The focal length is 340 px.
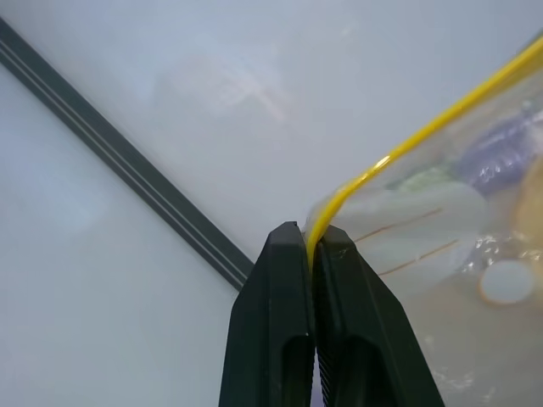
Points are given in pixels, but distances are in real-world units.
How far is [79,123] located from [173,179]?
0.720 feet

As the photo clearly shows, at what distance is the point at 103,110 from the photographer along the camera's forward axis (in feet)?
2.259

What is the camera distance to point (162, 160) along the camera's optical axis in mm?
697

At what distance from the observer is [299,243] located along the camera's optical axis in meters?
0.078

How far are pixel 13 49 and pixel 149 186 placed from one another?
39.1 centimetres

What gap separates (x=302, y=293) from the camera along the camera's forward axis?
0.066 m

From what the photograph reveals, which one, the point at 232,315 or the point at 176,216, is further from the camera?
the point at 176,216

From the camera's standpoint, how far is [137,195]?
67.8 cm

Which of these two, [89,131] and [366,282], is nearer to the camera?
[366,282]

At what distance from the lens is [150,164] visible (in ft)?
2.268

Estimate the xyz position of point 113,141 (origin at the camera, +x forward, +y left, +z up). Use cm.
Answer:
(68.7, 33.0, 13.8)

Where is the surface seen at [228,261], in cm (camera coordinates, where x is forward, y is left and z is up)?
(68.5, 9.0, -11.1)

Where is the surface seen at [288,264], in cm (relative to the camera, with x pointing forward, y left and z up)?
(7.2, -0.3, -1.2)

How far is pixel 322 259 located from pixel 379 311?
0.053 ft

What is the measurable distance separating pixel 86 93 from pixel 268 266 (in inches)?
30.04

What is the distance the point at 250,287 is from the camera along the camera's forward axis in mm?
71

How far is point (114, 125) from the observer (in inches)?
27.39

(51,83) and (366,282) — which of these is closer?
(366,282)

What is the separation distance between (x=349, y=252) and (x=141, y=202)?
664mm

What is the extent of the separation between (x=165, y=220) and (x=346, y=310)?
2.192 feet

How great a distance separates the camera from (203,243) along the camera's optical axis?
686 millimetres
